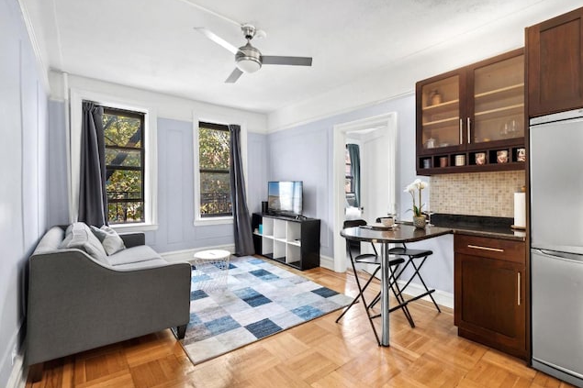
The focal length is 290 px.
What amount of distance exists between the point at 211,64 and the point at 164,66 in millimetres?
598

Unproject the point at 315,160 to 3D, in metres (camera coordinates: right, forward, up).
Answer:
(0.40, 4.76, 0.55)

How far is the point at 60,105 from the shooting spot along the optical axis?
3802 mm

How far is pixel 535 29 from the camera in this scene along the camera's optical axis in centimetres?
201

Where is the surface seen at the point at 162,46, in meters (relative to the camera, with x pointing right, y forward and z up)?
(-1.36, 3.06, 1.57)

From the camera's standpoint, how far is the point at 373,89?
12.5 feet

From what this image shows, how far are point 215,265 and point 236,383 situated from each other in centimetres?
248

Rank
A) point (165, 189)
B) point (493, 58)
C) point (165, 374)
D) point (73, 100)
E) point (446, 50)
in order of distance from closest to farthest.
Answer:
point (165, 374) < point (493, 58) < point (446, 50) < point (73, 100) < point (165, 189)

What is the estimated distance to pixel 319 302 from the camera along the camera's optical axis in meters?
3.19

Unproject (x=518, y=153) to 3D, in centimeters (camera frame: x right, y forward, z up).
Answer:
(188, 238, 33)

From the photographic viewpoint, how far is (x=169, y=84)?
420 centimetres

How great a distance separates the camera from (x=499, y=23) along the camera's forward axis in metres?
2.61

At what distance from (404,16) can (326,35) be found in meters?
0.72

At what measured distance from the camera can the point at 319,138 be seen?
4.68 m

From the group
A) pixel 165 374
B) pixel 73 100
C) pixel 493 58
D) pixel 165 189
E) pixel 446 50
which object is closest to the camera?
pixel 165 374

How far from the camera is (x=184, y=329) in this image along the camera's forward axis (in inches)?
96.9

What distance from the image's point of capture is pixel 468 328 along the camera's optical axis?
2366 millimetres

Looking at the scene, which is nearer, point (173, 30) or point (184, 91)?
point (173, 30)

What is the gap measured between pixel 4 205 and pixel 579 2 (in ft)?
13.9

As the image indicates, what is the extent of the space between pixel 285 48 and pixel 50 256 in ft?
9.08

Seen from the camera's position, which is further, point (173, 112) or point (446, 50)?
point (173, 112)

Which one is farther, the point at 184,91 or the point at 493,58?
the point at 184,91

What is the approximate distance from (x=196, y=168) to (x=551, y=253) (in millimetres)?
4617
